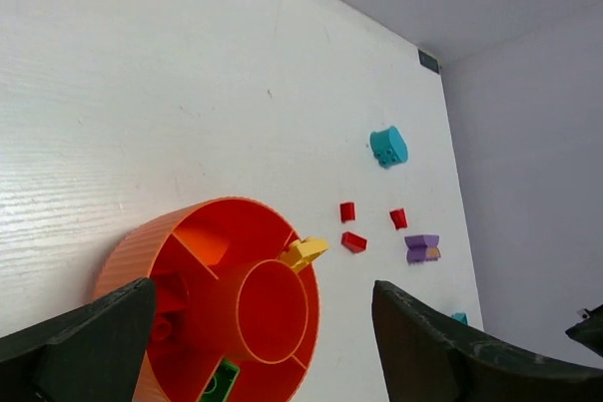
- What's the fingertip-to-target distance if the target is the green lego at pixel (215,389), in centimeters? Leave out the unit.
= 13.3
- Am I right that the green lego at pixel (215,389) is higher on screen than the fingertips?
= no
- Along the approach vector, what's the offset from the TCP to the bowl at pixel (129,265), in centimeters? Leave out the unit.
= 4.9
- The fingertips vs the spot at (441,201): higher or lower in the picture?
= lower
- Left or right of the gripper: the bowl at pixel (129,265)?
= left
